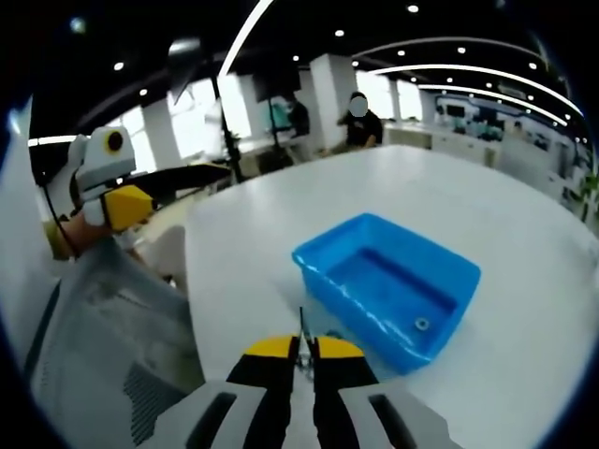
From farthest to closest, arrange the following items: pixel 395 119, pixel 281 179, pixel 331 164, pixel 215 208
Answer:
pixel 395 119 → pixel 331 164 → pixel 281 179 → pixel 215 208

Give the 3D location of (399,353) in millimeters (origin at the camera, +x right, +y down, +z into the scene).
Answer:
(71, 84, 116)

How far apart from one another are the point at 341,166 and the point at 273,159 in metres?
1.850

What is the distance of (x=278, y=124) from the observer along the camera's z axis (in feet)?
5.586

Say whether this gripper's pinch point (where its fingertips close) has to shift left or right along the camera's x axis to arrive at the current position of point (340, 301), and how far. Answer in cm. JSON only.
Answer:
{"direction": "right", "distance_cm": 2.9}

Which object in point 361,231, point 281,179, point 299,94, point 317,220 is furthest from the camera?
point 299,94

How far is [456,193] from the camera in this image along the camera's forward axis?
0.388m

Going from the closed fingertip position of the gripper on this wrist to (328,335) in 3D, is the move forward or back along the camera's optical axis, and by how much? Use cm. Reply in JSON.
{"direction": "forward", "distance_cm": 5.1}

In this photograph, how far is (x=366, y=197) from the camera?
42.1 centimetres

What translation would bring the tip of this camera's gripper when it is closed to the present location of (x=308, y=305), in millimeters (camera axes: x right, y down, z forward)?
(2, 13, 87)

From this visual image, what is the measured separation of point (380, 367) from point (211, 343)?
174 mm

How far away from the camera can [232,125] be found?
3402 mm

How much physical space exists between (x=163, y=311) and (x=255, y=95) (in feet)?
6.956

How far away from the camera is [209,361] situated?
0.529 feet

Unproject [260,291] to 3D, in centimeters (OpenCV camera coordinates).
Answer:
(-5.3, 6.7, 24.1)

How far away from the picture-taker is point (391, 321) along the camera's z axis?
0.172 meters

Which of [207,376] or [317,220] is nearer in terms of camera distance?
[207,376]

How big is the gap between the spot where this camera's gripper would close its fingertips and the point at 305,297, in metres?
0.097

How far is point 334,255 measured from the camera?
24.3cm

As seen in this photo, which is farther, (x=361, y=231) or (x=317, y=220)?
(x=317, y=220)

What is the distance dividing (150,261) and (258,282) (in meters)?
0.993

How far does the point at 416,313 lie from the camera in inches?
6.71

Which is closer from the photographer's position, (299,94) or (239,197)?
(239,197)

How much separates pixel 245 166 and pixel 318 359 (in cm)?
283.9

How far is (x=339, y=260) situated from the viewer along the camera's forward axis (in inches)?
9.86

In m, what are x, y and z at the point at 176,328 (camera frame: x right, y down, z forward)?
(-0.163, 0.117, 0.200)

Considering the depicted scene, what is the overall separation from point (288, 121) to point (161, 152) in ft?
9.916
